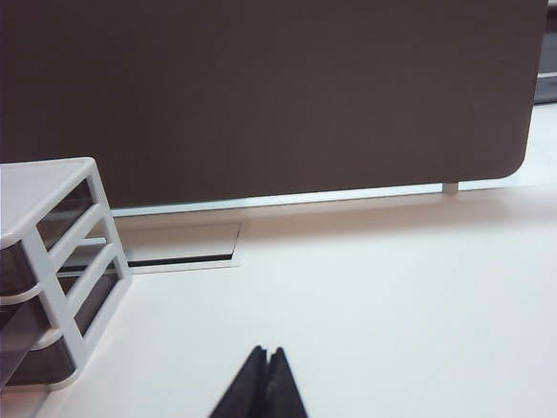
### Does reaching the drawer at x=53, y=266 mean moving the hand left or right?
From what I can see, left.

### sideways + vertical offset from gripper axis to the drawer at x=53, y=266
You'd move 217 mm to the left and 165 mm down.

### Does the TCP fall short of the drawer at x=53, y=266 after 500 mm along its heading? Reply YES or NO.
NO

